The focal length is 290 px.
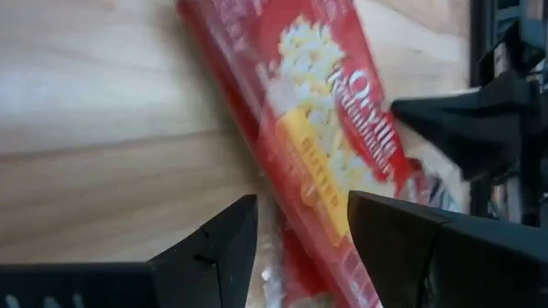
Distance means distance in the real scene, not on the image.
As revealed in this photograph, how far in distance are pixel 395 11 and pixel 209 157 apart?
21.6cm

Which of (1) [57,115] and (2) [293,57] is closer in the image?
(1) [57,115]

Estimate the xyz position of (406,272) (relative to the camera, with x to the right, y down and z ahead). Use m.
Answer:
(0.031, 0.028, 0.066)

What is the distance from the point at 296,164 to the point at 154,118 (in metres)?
0.054

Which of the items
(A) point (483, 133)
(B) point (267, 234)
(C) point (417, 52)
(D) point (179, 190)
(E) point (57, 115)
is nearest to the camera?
(E) point (57, 115)

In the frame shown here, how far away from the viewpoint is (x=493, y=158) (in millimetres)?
184

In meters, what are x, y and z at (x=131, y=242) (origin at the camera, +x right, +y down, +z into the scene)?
(-0.045, 0.028, 0.089)

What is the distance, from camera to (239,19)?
0.100m

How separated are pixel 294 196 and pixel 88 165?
0.070 m

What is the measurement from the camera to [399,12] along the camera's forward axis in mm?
243

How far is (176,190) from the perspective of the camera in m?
0.100

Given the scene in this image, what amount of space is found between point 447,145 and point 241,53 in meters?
0.170

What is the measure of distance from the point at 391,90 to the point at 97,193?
0.221 meters

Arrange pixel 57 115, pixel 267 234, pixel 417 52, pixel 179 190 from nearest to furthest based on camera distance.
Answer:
pixel 57 115 → pixel 179 190 → pixel 267 234 → pixel 417 52

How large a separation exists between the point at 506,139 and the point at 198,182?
0.190 m

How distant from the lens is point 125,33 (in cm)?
8.7

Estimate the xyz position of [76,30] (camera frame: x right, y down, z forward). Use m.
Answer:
(-0.054, -0.034, 0.078)

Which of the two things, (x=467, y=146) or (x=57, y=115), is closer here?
(x=57, y=115)

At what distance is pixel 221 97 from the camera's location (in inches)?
4.49

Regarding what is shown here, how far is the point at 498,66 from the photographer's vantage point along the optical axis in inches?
8.77

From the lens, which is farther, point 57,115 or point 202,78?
point 202,78

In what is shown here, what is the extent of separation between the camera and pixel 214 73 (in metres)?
0.100

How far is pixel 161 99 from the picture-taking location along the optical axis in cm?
9.6
